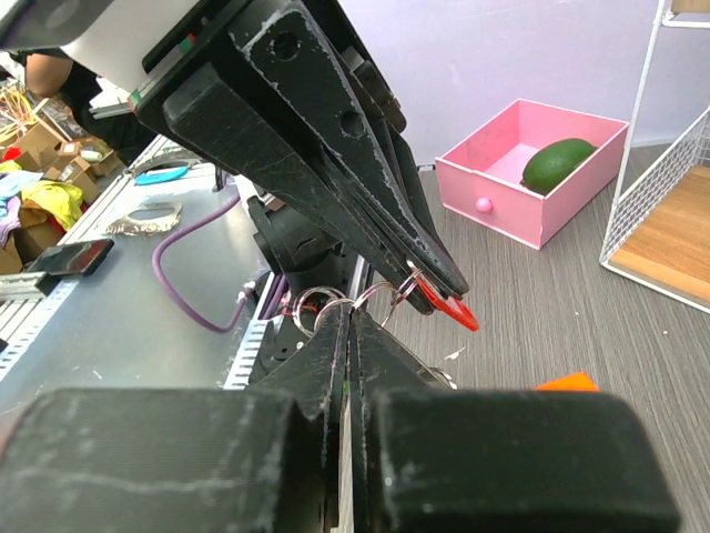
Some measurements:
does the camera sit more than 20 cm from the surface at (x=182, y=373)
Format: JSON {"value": true}
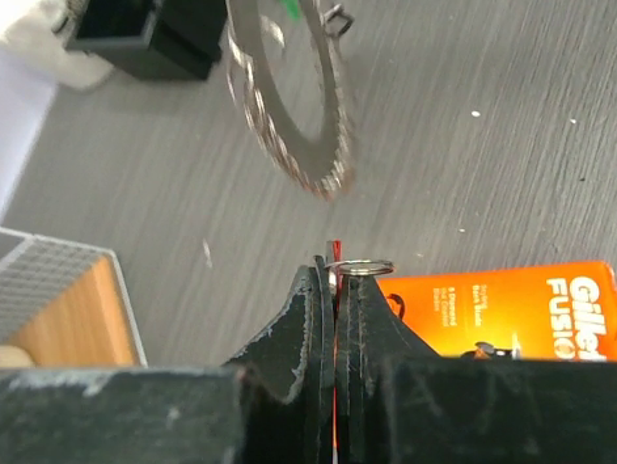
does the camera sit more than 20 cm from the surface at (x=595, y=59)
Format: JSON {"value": true}
